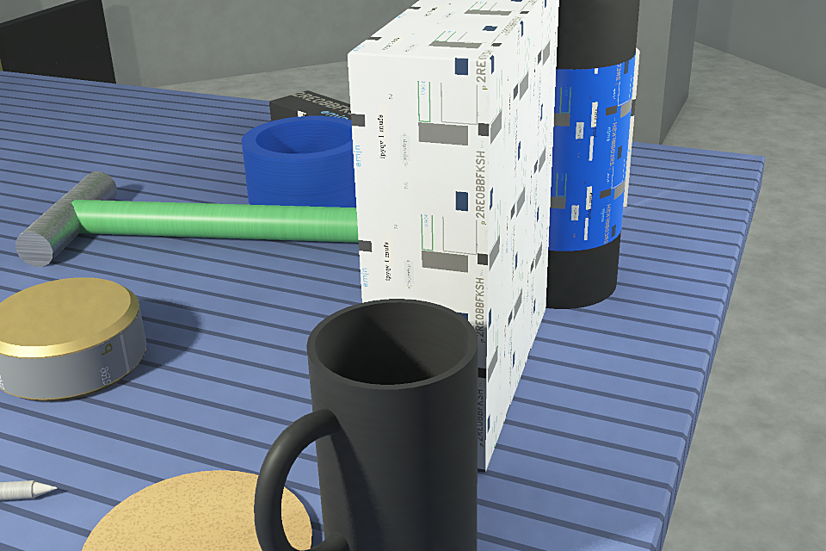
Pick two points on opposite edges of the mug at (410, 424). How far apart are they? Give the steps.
Real span ≈ 7.3 cm
Edges: (290, 424), (477, 425)
Span in pixels = sqrt((477 - 290)^2 + (425 - 424)^2) = 187 px
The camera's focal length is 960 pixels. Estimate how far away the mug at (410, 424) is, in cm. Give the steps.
Depth = focal length * real span / span in pixels = 960 * 7.3 / 187 = 37.5 cm
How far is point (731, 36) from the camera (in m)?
3.621
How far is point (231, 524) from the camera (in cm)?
42.6
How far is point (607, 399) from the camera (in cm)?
50.8
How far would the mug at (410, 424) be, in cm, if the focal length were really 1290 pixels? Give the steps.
Depth = focal length * real span / span in pixels = 1290 * 7.3 / 187 = 50.4 cm
